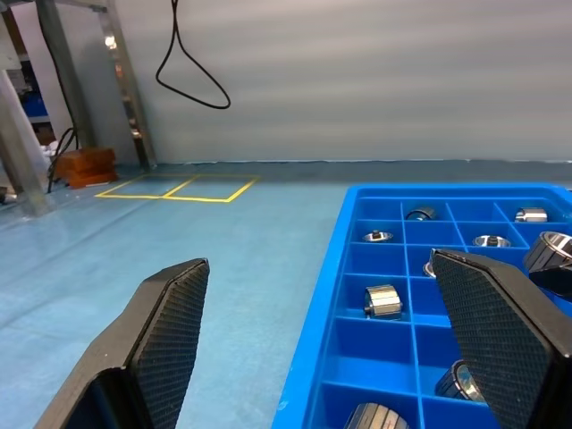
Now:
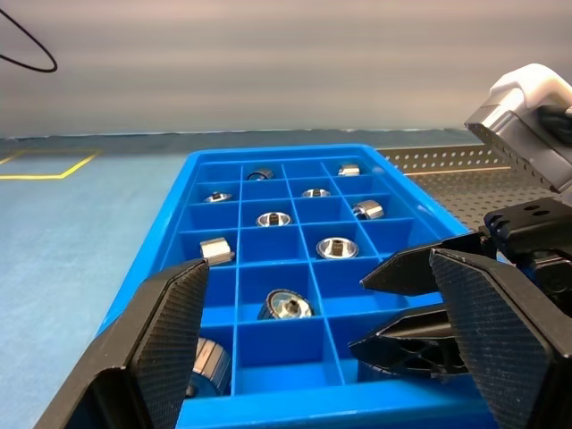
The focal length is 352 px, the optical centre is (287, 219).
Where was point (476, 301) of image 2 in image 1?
on the gripper
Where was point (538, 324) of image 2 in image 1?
on the gripper
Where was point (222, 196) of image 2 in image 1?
[382, 235]
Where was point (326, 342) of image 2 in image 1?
out of view
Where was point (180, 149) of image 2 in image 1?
[329, 178]
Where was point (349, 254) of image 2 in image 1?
hidden
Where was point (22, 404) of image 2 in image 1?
[207, 423]
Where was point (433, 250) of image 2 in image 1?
on the gripper
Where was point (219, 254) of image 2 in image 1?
[387, 304]
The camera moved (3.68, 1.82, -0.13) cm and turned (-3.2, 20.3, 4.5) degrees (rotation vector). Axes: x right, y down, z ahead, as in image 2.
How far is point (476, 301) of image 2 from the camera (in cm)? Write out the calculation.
In image 1: it moves with the camera, so can't triangulate
Depth by eye ≈ 8.2 cm
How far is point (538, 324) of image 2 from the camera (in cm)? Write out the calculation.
In image 1: it moves with the camera, so can't triangulate
Depth by eye ≈ 6.4 cm
